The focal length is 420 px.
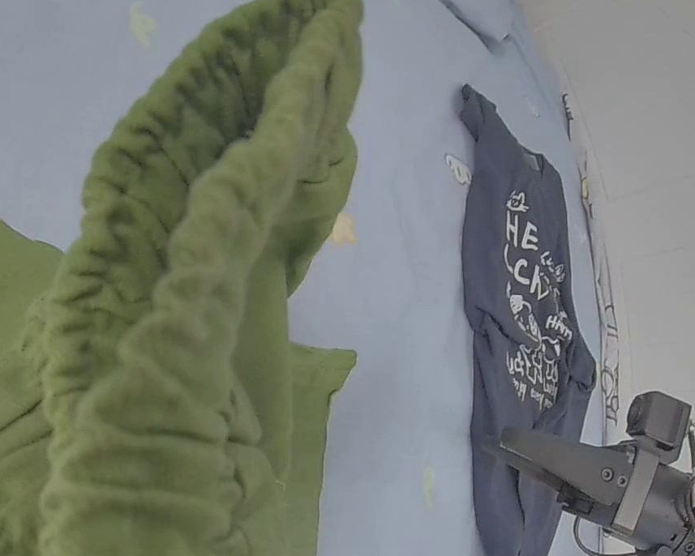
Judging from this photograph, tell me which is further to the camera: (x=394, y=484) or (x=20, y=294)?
(x=394, y=484)

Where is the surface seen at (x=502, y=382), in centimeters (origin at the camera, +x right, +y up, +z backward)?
(16.9, -10.2, -45.5)

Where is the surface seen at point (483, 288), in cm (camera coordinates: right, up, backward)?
(14.7, -0.8, -47.6)

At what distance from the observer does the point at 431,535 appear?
0.35 metres

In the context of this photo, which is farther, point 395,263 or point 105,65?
point 395,263

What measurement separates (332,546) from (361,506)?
4.0cm

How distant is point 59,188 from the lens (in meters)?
0.21

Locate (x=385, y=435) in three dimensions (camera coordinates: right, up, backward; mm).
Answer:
(36, -125, -338)

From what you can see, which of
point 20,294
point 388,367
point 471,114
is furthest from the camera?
point 471,114

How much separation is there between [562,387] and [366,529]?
0.41 meters

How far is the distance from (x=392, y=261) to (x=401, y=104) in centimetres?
20.5

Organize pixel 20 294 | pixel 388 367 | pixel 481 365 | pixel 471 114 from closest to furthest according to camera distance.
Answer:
pixel 20 294 → pixel 388 367 → pixel 481 365 → pixel 471 114

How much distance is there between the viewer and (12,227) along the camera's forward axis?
0.618 feet

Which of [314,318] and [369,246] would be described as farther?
[369,246]

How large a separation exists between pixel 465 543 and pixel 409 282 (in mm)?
264

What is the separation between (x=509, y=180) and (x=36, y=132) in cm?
52.8

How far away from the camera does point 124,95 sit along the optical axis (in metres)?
0.27

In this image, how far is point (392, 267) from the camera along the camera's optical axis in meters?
0.40

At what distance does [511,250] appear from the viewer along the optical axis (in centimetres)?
55.8

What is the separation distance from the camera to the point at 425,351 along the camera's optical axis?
398 mm

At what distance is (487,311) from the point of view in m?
0.46

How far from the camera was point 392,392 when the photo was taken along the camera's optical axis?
0.35 metres

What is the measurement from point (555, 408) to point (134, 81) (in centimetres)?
60.6
